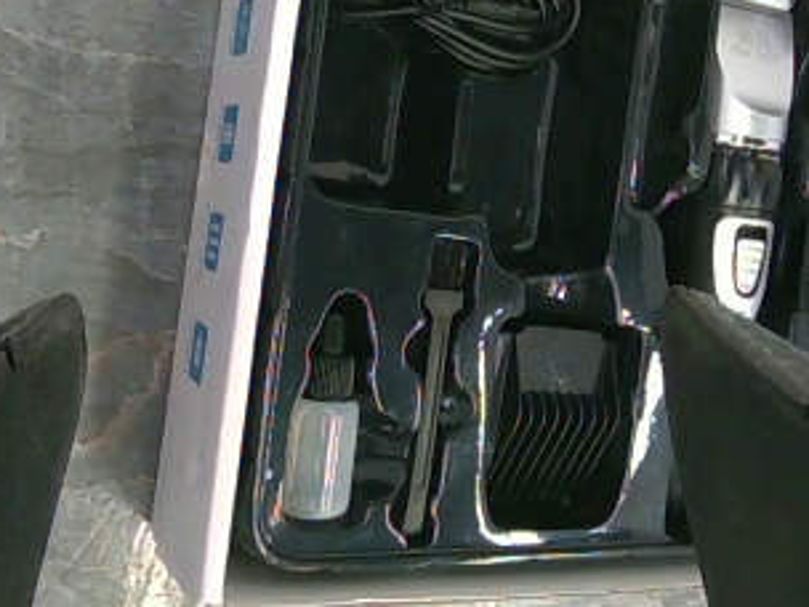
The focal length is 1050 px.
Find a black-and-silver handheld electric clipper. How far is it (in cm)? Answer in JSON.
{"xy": [730, 208], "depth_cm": 33.4}
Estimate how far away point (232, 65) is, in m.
0.284
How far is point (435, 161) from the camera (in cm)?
32.5
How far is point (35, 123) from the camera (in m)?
0.290
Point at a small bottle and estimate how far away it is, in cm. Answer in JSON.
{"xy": [323, 419], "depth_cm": 27.4}
